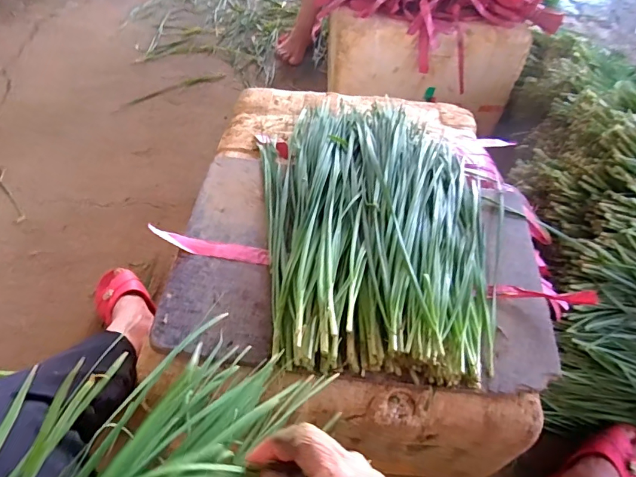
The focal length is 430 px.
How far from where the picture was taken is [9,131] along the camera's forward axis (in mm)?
1131

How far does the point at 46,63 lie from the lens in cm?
131.3

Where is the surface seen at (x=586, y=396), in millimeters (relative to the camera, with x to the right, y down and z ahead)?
(431, 254, 696)

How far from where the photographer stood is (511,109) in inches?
42.83

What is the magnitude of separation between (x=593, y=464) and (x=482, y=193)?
41.4cm

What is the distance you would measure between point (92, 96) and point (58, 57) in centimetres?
25.1

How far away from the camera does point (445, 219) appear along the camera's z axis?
50.8cm

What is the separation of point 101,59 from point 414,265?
130.2 cm

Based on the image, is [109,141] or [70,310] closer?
[70,310]

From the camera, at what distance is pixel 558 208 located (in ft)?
2.217

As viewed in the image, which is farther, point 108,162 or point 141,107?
point 141,107

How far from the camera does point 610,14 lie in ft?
5.039

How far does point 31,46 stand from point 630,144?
5.288 feet

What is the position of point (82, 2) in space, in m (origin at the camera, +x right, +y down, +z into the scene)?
(-0.849, -0.851, 1.563)

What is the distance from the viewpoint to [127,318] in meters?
0.693

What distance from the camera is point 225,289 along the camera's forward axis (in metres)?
0.483

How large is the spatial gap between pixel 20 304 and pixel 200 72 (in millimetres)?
839

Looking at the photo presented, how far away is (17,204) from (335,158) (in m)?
0.807

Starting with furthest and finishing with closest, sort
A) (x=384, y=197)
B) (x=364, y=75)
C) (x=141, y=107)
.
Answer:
(x=141, y=107) > (x=364, y=75) > (x=384, y=197)

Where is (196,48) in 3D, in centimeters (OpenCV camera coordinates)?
(-39.1, -61.5, 139.9)

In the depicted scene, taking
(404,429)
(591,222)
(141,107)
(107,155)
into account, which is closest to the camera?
(404,429)

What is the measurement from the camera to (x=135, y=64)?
1.328m

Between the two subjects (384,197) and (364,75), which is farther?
(364,75)
